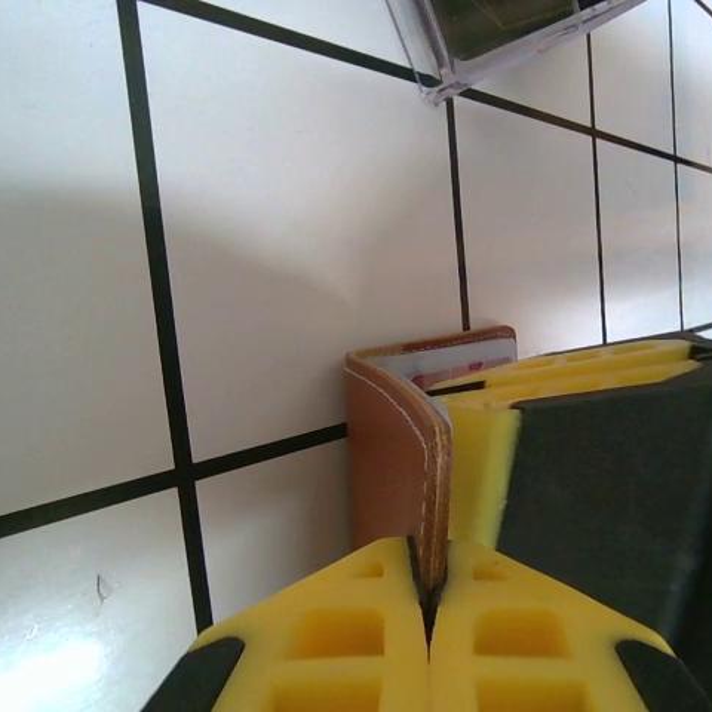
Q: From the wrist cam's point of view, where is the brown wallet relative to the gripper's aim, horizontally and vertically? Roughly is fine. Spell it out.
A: left by one centimetre / up by one centimetre
